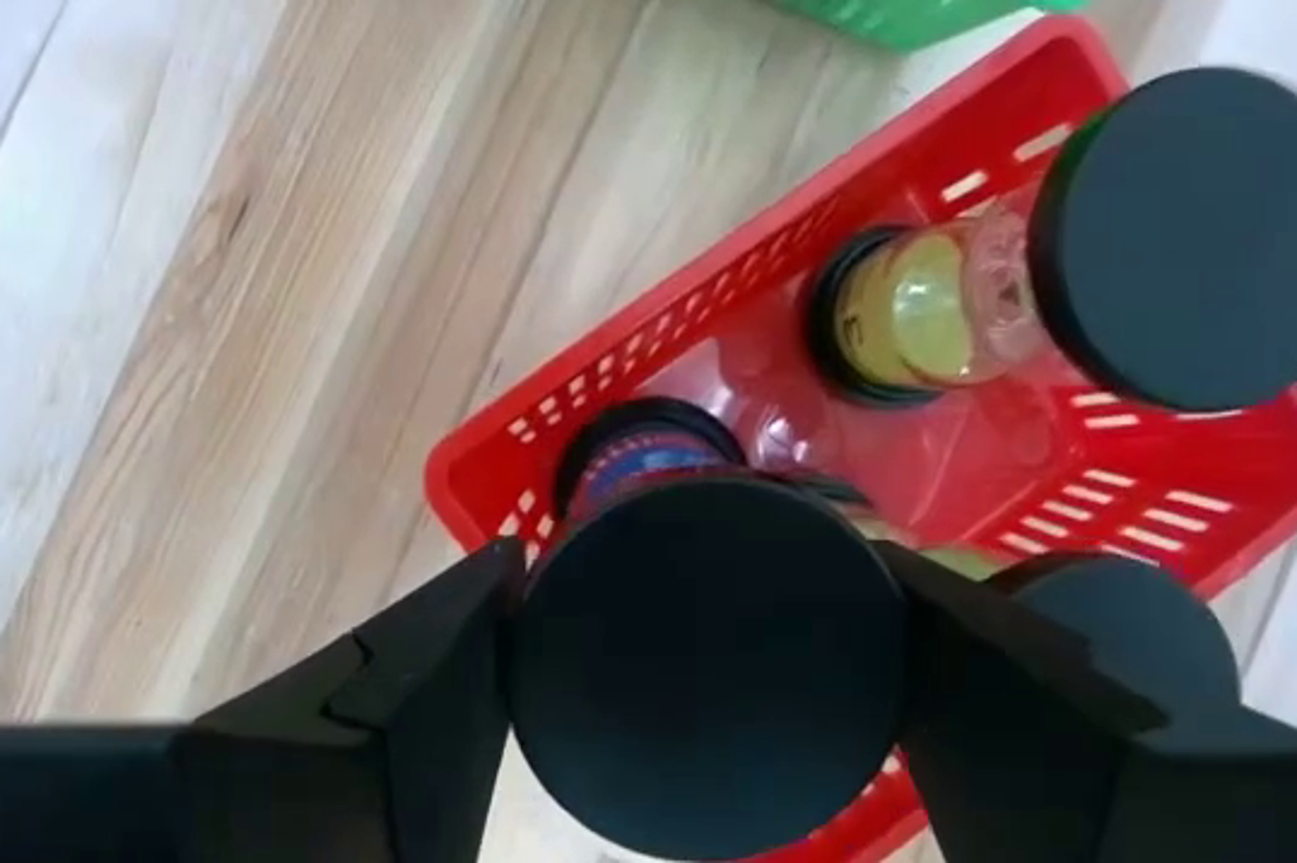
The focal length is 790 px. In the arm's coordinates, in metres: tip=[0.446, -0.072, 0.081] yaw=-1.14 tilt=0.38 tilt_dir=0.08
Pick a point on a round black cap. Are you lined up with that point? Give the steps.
Round black cap: pixel (714, 702)
Going straight down, the gripper lands at: (696, 571)
Error right in the picture: about -0.004 m
Error up in the picture: about -0.010 m
Picture right, in the arm's axes = (cos(yaw), sin(yaw)) = (cos(-1.14), sin(-1.14)) = (0.418, -0.909)
Picture up, in the arm's axes = (-sin(yaw), cos(yaw)) = (0.909, 0.418)
Move = error right * picture right + error up * picture up = -0.004 * (0.418, -0.909) + (-0.010) * (0.909, 0.418) = (-0.011, -0.001) m
Goal = tip + move = (0.446, -0.072) + (-0.011, -0.001) = (0.435, -0.073) m
Distance to move = sqrt((-0.011)^2 + (-0.001)^2) = 0.011 m
Lined up (within 0.02 m)? 0.011 < 0.02, so yes
